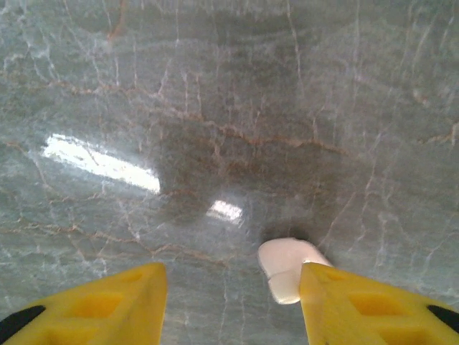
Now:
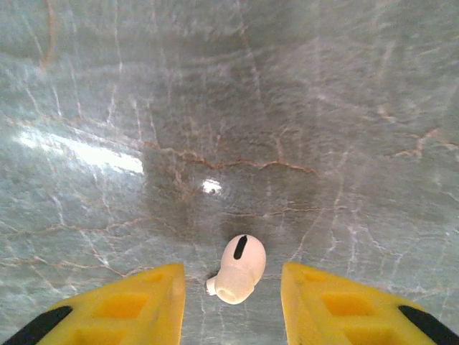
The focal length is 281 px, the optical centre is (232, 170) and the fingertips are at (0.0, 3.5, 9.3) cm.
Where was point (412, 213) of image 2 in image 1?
[445, 204]
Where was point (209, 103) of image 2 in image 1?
[252, 79]
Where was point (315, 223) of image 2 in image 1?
[345, 209]
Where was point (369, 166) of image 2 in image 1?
[402, 150]
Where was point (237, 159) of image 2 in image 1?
[273, 136]
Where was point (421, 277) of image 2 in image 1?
[453, 277]
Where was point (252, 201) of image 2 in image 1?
[285, 180]
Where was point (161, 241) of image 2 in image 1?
[192, 217]
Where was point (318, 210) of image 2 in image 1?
[348, 194]
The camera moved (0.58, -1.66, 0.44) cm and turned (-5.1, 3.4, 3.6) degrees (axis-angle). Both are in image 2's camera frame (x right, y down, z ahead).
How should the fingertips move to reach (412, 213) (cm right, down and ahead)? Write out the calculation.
Match in image 1: (445, 204)
Lens distortion: small
Corrected for the turn = (445, 204) rotated by (5.1, -3.4, -3.6) degrees = (420, 166)
Disparity in y = 166 − 213 = -47 px
Pixels from centre = 166 − 170 = -4 px
Depth = (focal length × move down − pixels from centre × move ahead) / disparity = (281 × (-1.66) − (-4) × 0.44) / (-47) = (-466.46 − (-1.76)) / (-47) = -464.7 / (-47) = 9.9 cm
Right of the camera = (x − centre x) × depth / focal length = (412 − 232) × 9.9 / 281 = 6.3 cm
Down from the camera = (y − centre y) × depth / focal length = (213 − 170) × 9.9 / 281 = 1.5 cm
From the fingertips = (right, down, depth) − fingertips = (6.3, 1.5, 9.9) − (0.0, 3.5, 9.3) = (6.3, -2.0, 0.6) cm
Between the fingers? no
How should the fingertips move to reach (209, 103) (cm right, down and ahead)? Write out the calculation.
Match in image 1: (252, 79)
Lens distortion: small
Corrected for the turn = (252, 79) rotated by (5.1, -3.4, -3.6) degrees = (229, 50)
Disparity in y = 50 − 103 = -53 px
Pixels from centre = 50 − 170 = -120 px
Depth = (focal length × move down − pixels from centre × move ahead) / disparity = (281 × (-1.66) − (-120) × 0.44) / (-53) = (-466.46 − (-52.8)) / (-53) = -413.66 / (-53) = 7.8 cm
Right of the camera = (x − centre x) × depth / focal length = (209 − 232) × 7.8 / 281 = -0.6 cm
Down from the camera = (y − centre y) × depth / focal length = (103 − 170) × 7.8 / 281 = -1.9 cm
From the fingertips = (right, down, depth) − fingertips = (-0.6, -1.9, 7.8) − (0.0, 3.5, 9.3) = (-0.6, -5.4, -1.5) cm
Between the fingers? no
